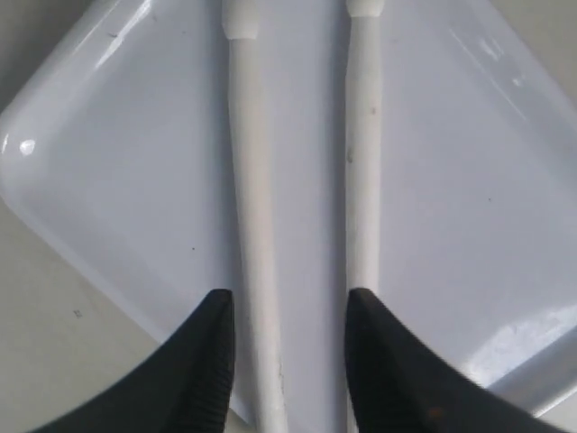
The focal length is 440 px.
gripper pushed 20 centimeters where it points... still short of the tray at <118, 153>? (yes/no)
No
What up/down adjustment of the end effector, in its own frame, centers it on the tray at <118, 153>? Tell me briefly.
That's 2.4 centimeters up, gripper frame.
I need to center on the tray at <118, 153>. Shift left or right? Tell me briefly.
Left for the tray at <118, 153>.
